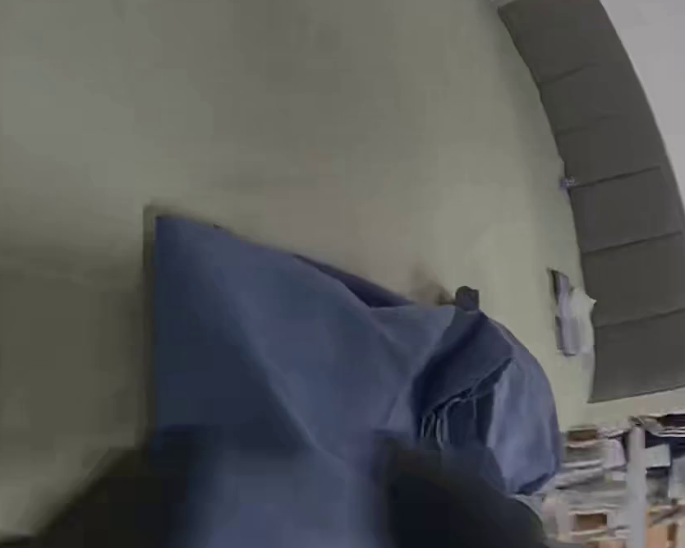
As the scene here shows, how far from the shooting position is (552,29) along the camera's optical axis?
3.549 feet

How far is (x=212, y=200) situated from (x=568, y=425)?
77.8cm

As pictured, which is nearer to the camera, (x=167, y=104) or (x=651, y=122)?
(x=167, y=104)

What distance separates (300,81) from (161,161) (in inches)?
4.78

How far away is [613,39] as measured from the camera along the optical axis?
98.7cm

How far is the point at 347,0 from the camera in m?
0.338

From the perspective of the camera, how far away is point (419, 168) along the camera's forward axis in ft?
1.214

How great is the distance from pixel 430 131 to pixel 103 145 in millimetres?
332

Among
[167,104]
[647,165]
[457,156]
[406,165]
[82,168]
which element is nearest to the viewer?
[82,168]

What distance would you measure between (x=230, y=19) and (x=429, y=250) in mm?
219

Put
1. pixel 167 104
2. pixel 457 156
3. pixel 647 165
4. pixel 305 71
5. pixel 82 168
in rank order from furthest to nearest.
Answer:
pixel 647 165
pixel 457 156
pixel 305 71
pixel 167 104
pixel 82 168

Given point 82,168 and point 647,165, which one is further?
point 647,165

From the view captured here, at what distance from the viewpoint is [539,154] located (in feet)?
2.912

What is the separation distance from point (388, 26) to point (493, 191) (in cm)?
24.9

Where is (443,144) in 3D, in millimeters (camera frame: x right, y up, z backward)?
(101, 125, -437)

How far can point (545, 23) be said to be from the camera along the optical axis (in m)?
1.094

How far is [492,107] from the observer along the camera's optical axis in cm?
67.3

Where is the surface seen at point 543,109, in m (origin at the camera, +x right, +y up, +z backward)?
(0.512, 0.401, -1.058)

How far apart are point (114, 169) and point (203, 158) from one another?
43 millimetres

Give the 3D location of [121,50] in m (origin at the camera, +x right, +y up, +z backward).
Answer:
(-0.084, 0.086, -0.152)

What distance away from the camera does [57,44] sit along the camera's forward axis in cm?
12.9

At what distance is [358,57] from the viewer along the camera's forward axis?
0.324 m

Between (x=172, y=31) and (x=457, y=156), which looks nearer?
(x=172, y=31)
